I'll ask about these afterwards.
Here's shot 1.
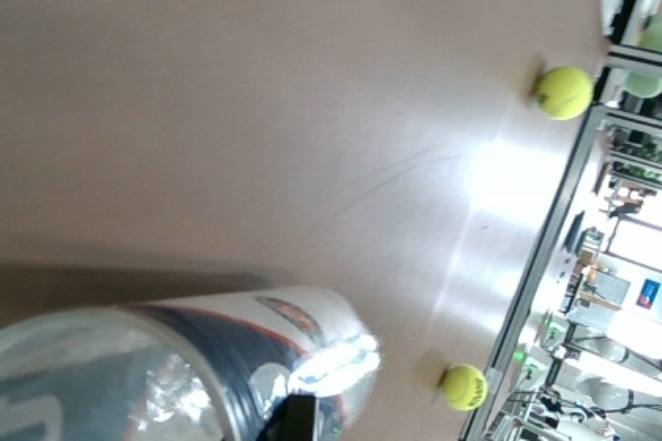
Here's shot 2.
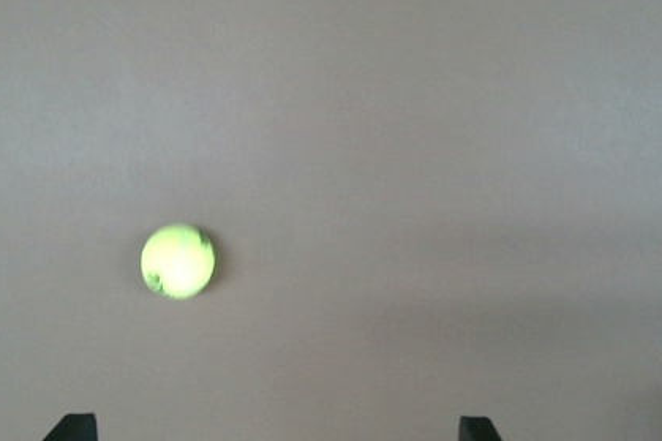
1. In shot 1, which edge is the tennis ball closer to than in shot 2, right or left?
right
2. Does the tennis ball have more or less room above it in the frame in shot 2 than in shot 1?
less
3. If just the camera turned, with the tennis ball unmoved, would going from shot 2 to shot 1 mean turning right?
no
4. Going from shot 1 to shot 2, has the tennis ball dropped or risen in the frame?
risen
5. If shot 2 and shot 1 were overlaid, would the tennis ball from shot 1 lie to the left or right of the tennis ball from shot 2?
right
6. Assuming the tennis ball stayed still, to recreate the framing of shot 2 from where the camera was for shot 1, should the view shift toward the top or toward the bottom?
toward the bottom
